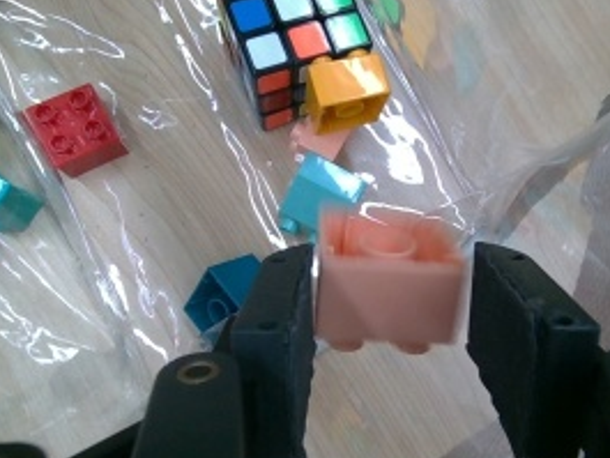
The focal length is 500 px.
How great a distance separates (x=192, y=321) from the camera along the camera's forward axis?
250mm

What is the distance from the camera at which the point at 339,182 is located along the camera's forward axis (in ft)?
0.772

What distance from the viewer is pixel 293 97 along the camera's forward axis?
0.809ft

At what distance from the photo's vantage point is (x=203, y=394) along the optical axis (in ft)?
0.209

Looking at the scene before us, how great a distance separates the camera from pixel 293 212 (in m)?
0.242

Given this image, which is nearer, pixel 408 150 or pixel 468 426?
pixel 468 426

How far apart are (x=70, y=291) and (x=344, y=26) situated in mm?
179

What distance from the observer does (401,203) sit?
0.268 metres

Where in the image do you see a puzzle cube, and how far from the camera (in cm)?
[295,26], 22.3 cm

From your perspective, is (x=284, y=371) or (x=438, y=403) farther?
(x=438, y=403)

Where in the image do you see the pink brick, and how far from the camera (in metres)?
(392, 277), 0.092 metres

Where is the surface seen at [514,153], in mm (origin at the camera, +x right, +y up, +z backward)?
(121, 44, -281)

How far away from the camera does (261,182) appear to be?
267 millimetres

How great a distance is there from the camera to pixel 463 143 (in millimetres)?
279

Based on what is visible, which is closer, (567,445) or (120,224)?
(567,445)

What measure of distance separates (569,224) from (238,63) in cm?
20.0

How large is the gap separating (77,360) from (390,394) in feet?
0.500

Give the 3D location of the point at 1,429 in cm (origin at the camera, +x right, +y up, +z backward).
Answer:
(-13.8, -9.2, -23.7)

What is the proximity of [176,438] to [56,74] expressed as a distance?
262 mm

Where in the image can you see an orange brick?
[348, 88]
